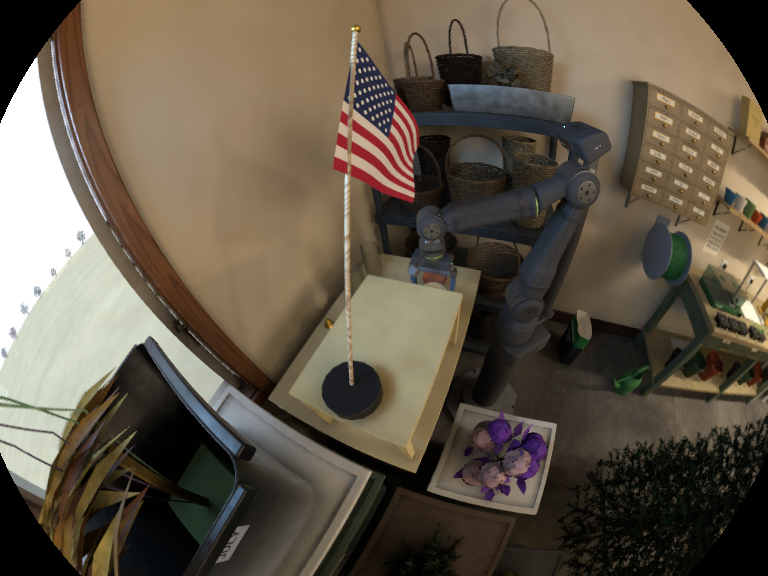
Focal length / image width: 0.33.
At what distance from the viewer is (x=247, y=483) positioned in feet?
0.56

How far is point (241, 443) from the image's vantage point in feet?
0.62

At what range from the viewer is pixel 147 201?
0.35m

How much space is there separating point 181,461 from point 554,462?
1812 millimetres

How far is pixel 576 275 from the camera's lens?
4.686 ft

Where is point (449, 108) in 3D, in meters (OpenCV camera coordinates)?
(0.281, -0.771, 0.866)

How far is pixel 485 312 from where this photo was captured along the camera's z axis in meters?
1.87

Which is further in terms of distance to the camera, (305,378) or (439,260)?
(439,260)

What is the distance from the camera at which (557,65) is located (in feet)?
2.18

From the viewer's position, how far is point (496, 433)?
1.926 ft

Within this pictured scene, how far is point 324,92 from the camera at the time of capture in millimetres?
730

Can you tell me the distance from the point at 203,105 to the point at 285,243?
511 millimetres

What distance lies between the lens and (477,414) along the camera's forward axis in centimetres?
77.0

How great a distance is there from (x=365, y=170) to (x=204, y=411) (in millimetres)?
393

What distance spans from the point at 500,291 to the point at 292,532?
4.439 feet

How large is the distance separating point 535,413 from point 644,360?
4.094ft

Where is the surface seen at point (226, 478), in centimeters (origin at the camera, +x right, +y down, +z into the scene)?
(-30.3, 36.6, 31.8)

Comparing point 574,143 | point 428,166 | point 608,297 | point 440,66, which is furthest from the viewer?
point 608,297

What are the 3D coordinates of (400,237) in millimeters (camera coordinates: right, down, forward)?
(113, -345, 1693)

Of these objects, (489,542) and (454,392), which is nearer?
(489,542)

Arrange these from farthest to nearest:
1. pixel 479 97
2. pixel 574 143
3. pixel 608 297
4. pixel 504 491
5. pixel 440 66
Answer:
pixel 608 297, pixel 440 66, pixel 479 97, pixel 504 491, pixel 574 143

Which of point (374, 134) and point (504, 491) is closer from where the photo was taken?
point (374, 134)

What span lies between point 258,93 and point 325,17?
0.52 meters
